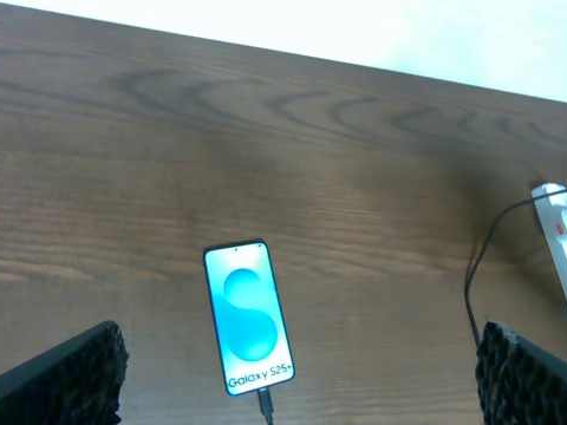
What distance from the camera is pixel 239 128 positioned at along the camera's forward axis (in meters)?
0.53

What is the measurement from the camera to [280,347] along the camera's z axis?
0.42 m

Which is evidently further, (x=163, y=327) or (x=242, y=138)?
(x=242, y=138)

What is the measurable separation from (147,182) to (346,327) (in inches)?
11.65

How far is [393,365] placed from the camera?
457 mm

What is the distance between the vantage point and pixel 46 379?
0.07m

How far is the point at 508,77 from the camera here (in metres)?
0.68

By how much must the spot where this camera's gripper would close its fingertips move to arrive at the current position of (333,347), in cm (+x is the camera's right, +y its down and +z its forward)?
(5.4, 12.5, 35.3)

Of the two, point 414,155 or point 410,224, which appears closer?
point 410,224

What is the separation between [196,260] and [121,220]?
95 mm

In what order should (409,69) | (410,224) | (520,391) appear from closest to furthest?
(520,391), (410,224), (409,69)

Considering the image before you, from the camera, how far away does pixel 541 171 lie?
2.139 ft

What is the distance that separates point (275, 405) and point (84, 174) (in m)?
0.34

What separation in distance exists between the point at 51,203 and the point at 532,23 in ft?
2.33

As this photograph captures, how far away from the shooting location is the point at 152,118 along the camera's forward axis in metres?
0.50

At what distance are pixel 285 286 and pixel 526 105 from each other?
1.987 ft

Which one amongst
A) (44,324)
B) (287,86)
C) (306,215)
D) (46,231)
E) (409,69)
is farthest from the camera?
(409,69)

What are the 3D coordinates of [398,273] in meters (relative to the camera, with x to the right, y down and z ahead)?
(0.154, 0.081, 0.505)

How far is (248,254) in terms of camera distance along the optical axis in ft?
1.49

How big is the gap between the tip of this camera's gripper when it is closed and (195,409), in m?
0.35

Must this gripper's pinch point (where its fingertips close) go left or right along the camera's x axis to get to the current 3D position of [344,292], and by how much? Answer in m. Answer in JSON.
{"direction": "right", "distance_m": 0.071}

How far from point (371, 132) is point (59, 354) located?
1.832 ft

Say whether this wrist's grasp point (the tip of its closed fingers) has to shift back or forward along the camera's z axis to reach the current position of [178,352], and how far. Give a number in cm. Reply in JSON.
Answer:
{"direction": "forward", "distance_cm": 31.2}

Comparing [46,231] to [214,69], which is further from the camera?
[214,69]

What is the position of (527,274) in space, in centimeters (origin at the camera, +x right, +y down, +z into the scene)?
(37.2, 9.5, 55.8)

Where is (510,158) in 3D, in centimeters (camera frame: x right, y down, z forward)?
(39.8, -9.4, 64.3)

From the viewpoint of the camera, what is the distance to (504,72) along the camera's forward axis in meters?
0.67
